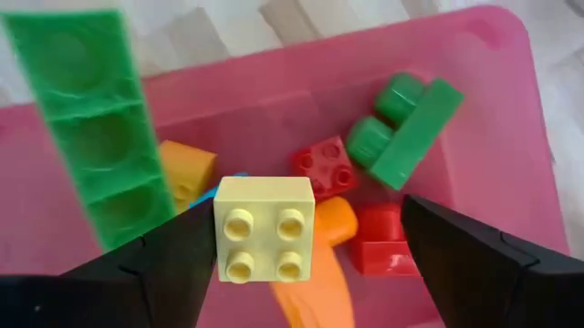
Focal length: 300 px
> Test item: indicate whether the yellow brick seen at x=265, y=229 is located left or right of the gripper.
left
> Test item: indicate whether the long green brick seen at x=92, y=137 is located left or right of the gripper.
left
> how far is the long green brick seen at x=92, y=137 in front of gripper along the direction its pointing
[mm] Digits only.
13
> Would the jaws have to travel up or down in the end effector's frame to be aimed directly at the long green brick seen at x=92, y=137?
up
